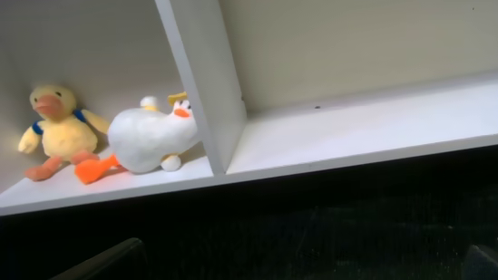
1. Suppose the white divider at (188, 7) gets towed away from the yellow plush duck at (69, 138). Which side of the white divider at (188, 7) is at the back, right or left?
left
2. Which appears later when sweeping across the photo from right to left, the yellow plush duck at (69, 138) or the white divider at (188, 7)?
the yellow plush duck
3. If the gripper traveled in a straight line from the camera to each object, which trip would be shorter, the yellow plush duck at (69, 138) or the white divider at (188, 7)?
the white divider
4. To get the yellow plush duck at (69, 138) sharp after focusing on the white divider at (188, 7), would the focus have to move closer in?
no
